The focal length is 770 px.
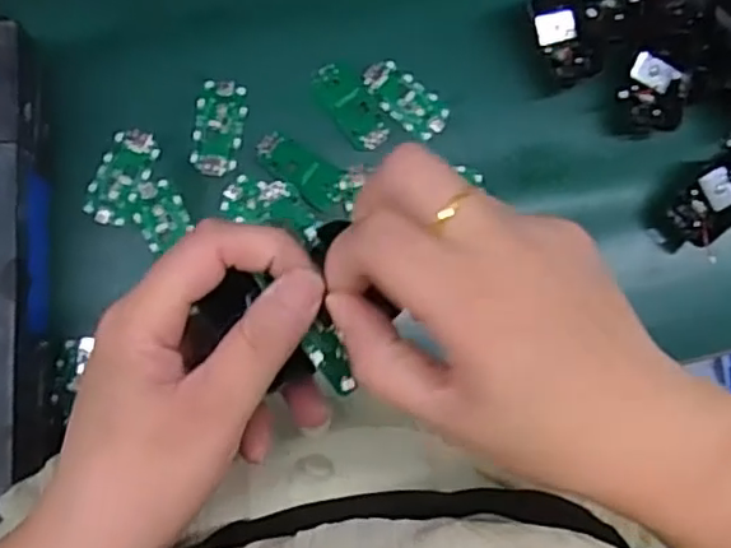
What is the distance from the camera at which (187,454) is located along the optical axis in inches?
8.84

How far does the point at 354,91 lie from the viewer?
0.53 m

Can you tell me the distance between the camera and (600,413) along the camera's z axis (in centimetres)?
21.3

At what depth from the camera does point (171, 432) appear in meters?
0.22

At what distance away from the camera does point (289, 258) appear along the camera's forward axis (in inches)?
9.86

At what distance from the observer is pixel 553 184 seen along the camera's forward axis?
546mm

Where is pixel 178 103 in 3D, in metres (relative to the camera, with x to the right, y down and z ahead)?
(-0.125, -0.114, 0.514)

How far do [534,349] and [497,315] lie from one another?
14mm

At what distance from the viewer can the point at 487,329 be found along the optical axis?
0.699 feet

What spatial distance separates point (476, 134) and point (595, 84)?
9.2 cm

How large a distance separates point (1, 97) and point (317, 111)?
0.20m

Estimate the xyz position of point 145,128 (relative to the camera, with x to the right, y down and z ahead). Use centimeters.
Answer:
(-14.5, -9.6, 50.8)

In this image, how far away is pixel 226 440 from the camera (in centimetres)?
22.9

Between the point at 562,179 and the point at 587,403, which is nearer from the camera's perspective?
the point at 587,403

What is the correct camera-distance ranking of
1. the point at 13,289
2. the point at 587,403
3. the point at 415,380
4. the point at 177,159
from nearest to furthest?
1. the point at 587,403
2. the point at 415,380
3. the point at 13,289
4. the point at 177,159

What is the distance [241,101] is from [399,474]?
12.45 inches

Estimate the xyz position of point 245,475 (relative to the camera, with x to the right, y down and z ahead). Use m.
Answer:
(-0.045, 0.075, 0.285)

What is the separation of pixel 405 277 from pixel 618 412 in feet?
0.23

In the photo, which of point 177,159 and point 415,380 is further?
point 177,159

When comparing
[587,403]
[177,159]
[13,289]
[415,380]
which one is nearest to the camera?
[587,403]

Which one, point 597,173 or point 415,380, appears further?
point 597,173

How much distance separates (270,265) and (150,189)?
0.945 ft

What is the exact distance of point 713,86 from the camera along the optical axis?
0.54 metres
